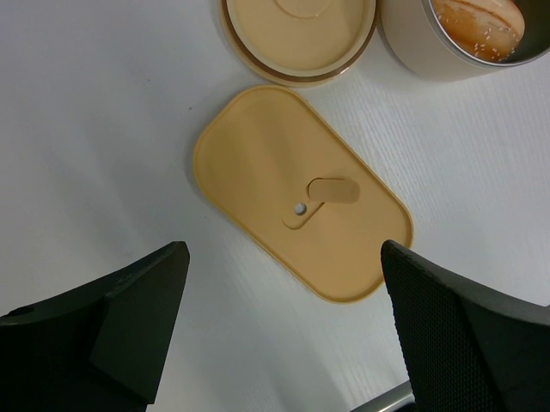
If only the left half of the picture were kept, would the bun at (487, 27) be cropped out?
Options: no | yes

yes

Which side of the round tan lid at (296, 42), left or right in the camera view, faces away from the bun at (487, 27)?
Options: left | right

left

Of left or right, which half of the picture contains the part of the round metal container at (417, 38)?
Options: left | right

right

